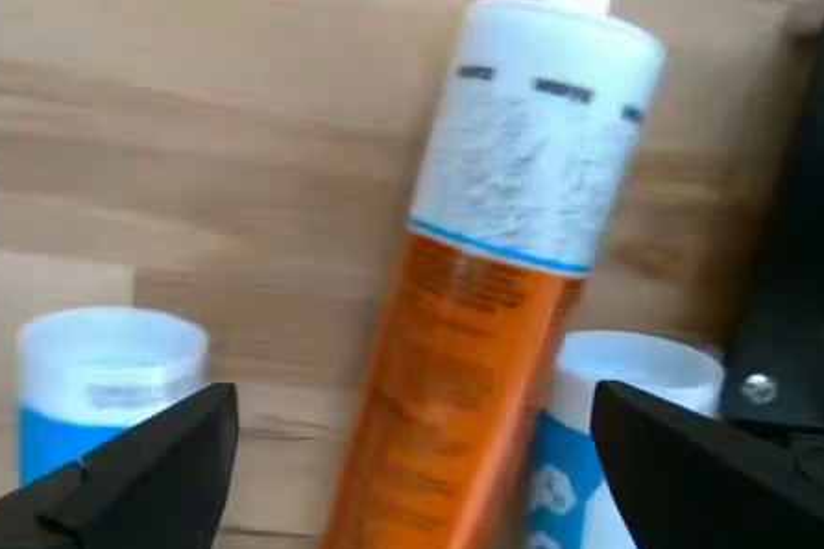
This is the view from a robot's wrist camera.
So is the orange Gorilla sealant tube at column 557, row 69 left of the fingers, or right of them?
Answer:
The orange Gorilla sealant tube at column 557, row 69? right.
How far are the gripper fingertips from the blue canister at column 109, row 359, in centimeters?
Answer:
I'd put it at 8.4 centimeters.
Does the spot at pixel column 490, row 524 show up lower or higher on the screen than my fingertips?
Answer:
The spot at pixel column 490, row 524 is lower in the image.
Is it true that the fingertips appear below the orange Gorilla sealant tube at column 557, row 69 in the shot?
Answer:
Yes.
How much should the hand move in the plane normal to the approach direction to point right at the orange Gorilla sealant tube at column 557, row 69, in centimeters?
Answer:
The gripper should go 3.0 centimeters to the right and 5.8 centimeters up.
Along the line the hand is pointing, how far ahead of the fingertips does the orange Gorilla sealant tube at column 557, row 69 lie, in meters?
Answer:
Close to 0.041 meters.
